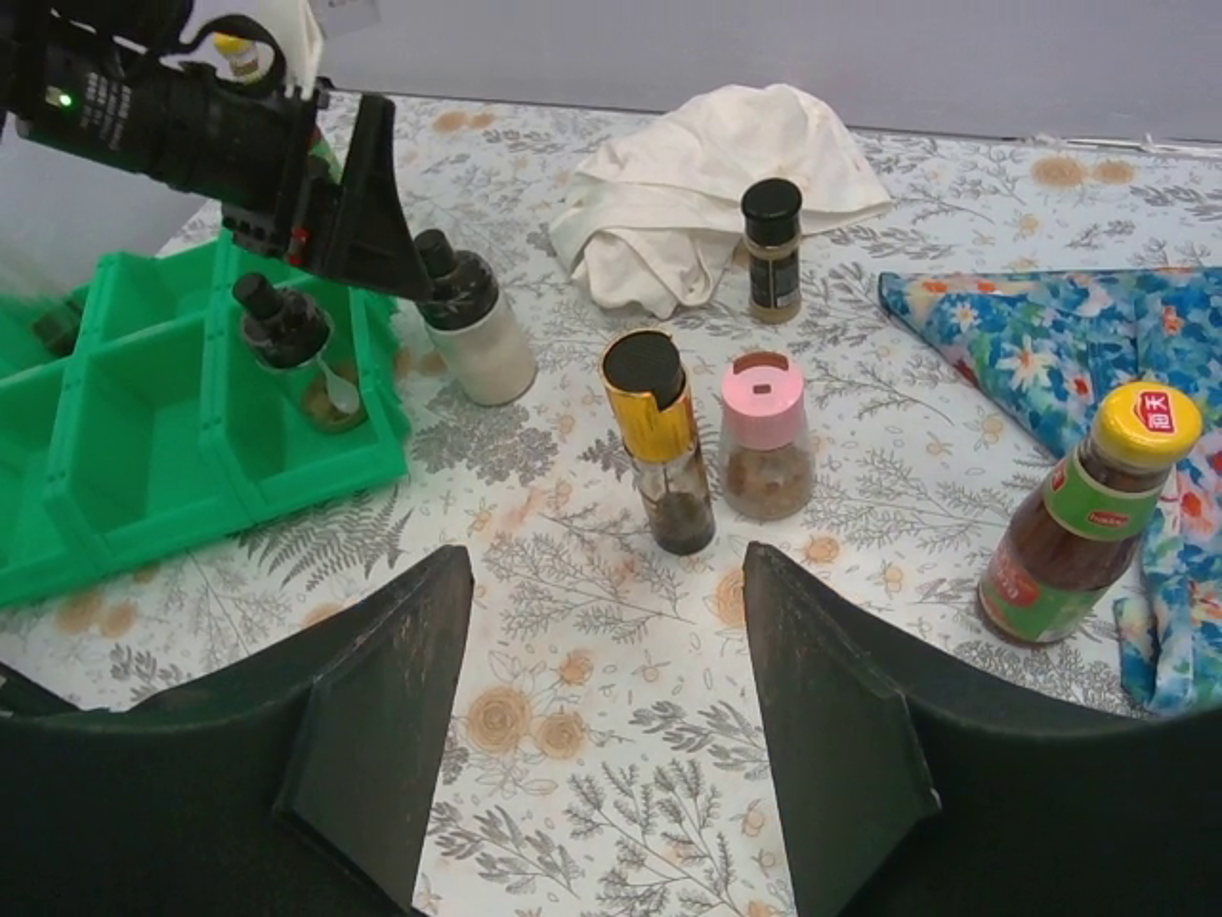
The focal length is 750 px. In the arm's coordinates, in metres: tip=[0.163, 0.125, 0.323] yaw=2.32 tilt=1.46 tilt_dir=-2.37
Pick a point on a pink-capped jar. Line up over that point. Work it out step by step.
Pink-capped jar: at (766, 459)
Spot straight below the gripper: (729, 817)
Offset right in the image ≈ 0.041 m
Offset up in the image ≈ 0.183 m
Image right, in the arm's axes = (cos(yaw), sin(yaw)) = (cos(2.32), sin(2.32)) = (-0.681, 0.732)
Image up, in the arm's axes = (-sin(yaw), cos(yaw)) = (-0.732, -0.681)
Move = offset right × image right + offset up × image up = 0.041 × (-0.681, 0.732) + 0.183 × (-0.732, -0.681) = (-0.162, -0.095) m
New position = tip + move = (0.163, 0.125) + (-0.162, -0.095) = (0.001, 0.030) m
Distance to move = √((-0.162)² + (-0.095)²) = 0.188 m
Lined up to begin with (within 0.02 m)? 0.188 ≥ 0.02, so no
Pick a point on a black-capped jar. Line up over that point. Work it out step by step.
Black-capped jar: at (774, 199)
Spot straight below the gripper: (729, 817)
Offset right in the image ≈ 0.068 m
Offset up in the image ≈ 0.363 m
Image right, in the arm's axes = (cos(yaw), sin(yaw)) = (cos(2.32), sin(2.32)) = (-0.681, 0.732)
Image up, in the arm's axes = (-sin(yaw), cos(yaw)) = (-0.732, -0.681)
Move = offset right × image right + offset up × image up = 0.068 × (-0.681, 0.732) + 0.363 × (-0.732, -0.681) = (-0.312, -0.197) m
New position = tip + move = (0.163, 0.125) + (-0.312, -0.197) = (-0.149, -0.072) m
Distance to move = √((-0.312)² + (-0.197)²) = 0.369 m
Lined up to begin with (within 0.02 m)? 0.369 ≥ 0.02, so no
